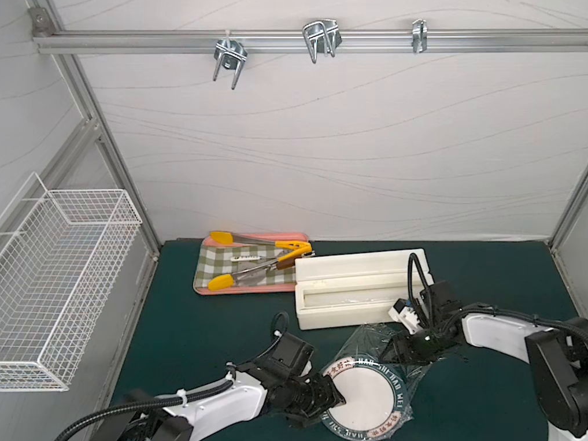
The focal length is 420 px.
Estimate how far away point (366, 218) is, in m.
1.192
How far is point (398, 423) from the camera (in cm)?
86.5
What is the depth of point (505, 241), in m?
1.272
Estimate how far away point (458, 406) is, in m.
0.883
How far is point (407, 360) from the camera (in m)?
0.856
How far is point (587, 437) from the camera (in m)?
0.554
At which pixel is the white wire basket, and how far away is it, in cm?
(16, 315), 68.0 cm
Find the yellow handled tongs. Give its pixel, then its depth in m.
(286, 253), 1.167 m
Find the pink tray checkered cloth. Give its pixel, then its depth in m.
(248, 265), 1.173 m
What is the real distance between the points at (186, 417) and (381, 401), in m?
0.510
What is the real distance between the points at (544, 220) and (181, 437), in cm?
112.5
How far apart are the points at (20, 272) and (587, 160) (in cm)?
125.6
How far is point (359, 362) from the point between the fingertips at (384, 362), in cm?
5.7
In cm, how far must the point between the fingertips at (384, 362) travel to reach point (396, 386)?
6.1
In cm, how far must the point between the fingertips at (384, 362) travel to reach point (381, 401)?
9.0
